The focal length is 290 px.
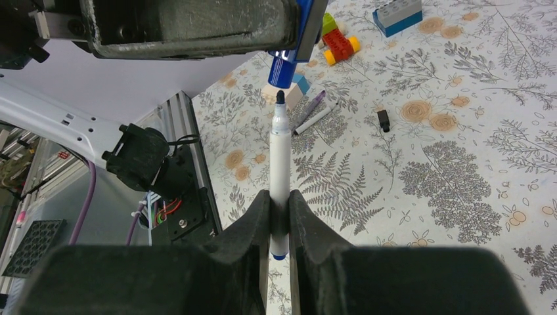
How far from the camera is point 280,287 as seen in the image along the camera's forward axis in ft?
1.159

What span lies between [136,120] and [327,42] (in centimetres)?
53.0

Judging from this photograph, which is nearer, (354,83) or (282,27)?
(282,27)

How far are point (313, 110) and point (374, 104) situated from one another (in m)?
0.100

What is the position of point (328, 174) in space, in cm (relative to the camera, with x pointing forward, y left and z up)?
(40.8, -6.7, -2.0)

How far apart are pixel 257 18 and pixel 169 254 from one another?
80 millimetres

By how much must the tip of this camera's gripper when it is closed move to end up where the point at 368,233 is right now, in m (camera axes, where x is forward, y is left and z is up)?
(0.192, -0.106, -0.069)

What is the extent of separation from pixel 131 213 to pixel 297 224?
21.98 inches

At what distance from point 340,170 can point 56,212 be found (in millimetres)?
701

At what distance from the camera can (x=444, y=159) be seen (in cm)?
34.5

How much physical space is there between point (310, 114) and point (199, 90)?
0.373m

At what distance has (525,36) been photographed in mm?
384

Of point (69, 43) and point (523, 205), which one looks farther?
point (69, 43)

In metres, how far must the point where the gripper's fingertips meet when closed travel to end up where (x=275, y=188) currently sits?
0.024

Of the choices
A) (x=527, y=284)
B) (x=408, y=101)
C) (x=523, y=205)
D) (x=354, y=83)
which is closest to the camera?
(x=527, y=284)

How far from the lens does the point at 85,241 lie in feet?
1.889

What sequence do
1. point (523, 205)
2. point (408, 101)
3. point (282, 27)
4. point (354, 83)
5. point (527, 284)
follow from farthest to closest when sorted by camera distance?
point (354, 83) > point (408, 101) > point (523, 205) > point (527, 284) > point (282, 27)

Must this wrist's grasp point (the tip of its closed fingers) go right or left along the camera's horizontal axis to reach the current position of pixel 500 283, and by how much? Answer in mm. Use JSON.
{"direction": "right", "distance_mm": 25}

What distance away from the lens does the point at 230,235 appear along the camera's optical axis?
0.086 metres

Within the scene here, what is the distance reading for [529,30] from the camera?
386mm

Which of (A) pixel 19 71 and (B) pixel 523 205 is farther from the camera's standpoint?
(A) pixel 19 71

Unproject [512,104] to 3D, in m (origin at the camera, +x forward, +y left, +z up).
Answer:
(0.345, -0.283, 0.070)

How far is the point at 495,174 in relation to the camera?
0.313 metres

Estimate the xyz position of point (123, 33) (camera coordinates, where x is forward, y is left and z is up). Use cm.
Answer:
(11.6, 6.5, 5.2)

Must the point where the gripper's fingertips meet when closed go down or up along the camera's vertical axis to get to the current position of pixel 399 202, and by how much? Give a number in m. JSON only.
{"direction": "down", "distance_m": 0.032}

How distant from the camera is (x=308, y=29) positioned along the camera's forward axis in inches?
3.61

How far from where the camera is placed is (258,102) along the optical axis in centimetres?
56.3
